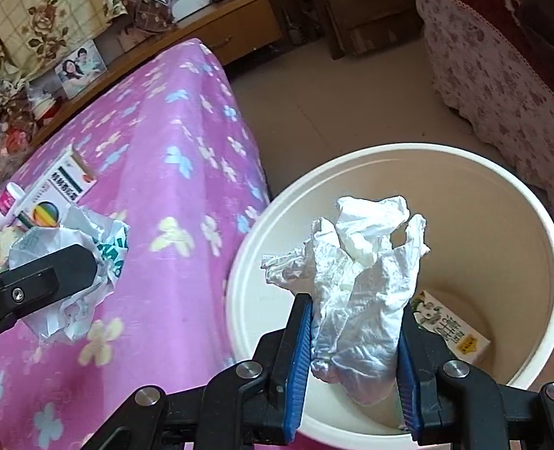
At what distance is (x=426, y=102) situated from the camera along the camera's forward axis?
2.965 feet

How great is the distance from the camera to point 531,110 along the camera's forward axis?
16.78 inches

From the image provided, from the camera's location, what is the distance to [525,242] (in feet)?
0.730

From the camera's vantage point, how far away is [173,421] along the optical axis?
0.068m

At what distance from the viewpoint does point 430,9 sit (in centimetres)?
60.7

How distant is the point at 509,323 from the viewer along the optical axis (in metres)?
0.299

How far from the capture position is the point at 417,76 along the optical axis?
1011 millimetres

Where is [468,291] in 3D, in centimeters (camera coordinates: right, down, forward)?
(24.2, 8.8, 37.9)

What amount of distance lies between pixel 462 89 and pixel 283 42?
1179mm

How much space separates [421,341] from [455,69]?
2.573 ft

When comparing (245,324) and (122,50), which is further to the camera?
(122,50)

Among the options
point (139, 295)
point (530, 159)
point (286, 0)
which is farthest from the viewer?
point (286, 0)

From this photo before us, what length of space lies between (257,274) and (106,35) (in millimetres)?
1699

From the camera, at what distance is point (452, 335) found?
0.365m

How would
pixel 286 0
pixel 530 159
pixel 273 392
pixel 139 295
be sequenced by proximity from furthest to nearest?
pixel 286 0 → pixel 530 159 → pixel 139 295 → pixel 273 392

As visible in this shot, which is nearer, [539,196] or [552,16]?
[552,16]

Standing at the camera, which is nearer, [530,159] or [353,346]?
[353,346]

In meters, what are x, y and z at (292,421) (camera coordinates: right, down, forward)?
(0.002, 0.047, 0.072)

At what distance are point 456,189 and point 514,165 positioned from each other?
1.557 ft

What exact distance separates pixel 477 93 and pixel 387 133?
312 millimetres

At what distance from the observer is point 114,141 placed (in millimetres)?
418

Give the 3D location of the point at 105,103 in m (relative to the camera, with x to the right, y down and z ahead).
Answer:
(-0.393, -0.259, 0.652)

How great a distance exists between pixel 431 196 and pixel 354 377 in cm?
26.5
